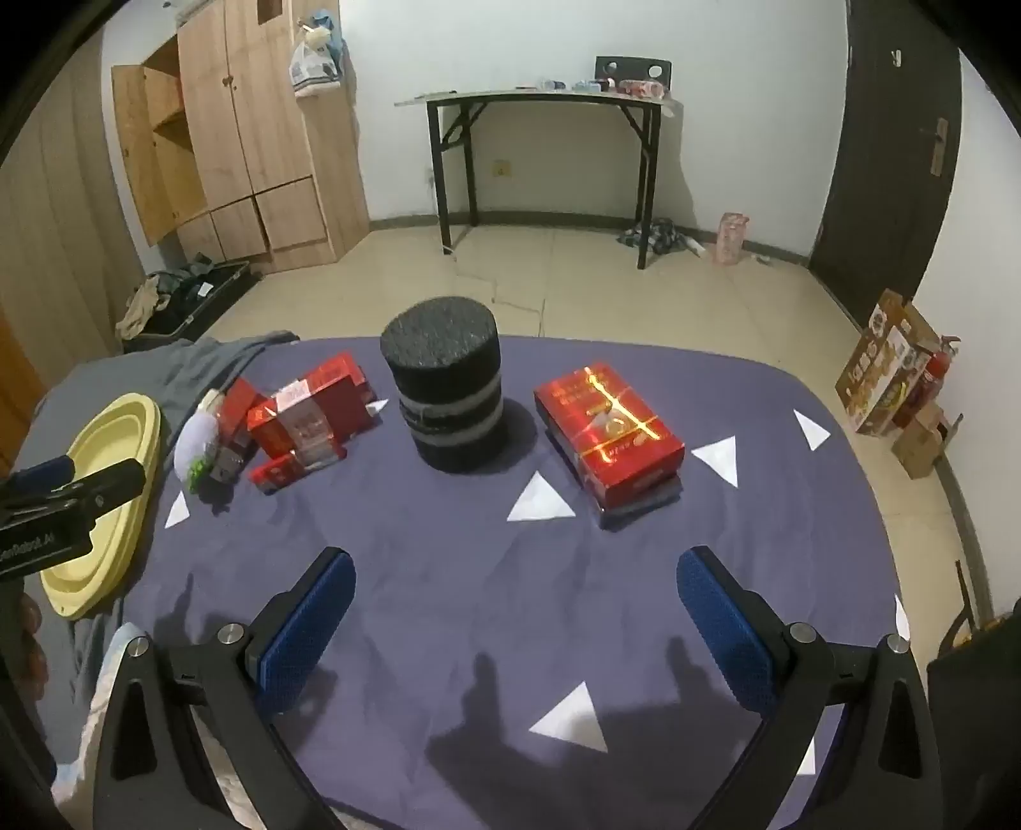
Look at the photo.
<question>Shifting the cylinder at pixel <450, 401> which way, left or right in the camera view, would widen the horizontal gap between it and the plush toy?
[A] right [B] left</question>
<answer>[A] right</answer>
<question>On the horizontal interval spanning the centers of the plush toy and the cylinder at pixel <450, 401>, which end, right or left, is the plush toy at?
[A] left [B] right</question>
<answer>[A] left</answer>
